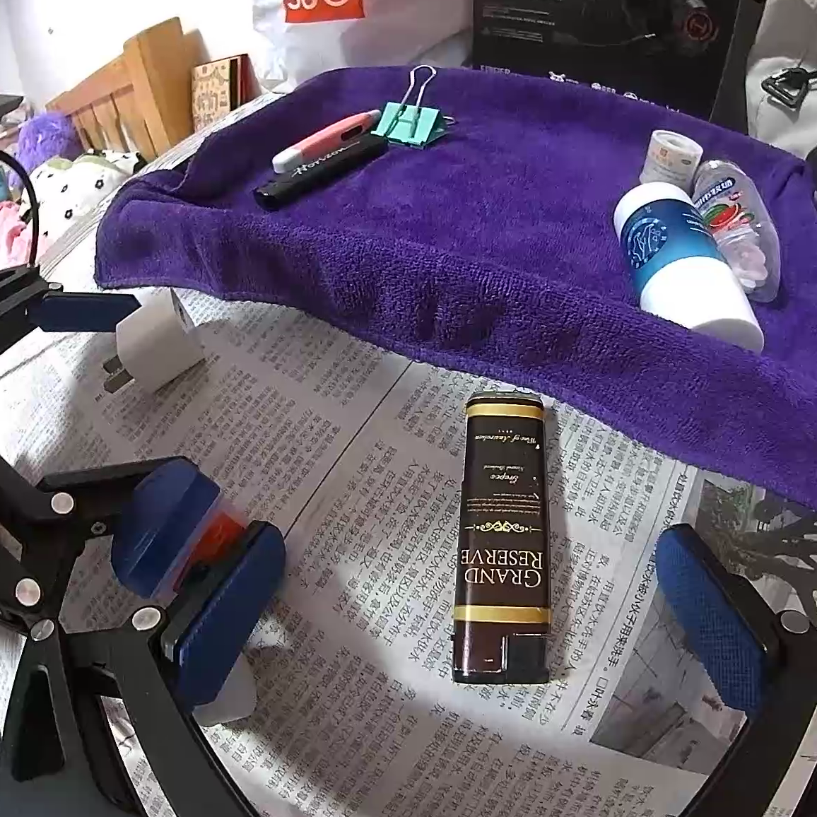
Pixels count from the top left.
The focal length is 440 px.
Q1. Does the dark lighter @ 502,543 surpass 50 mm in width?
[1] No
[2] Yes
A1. 1

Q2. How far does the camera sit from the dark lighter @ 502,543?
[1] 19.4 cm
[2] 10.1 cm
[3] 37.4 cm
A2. 2

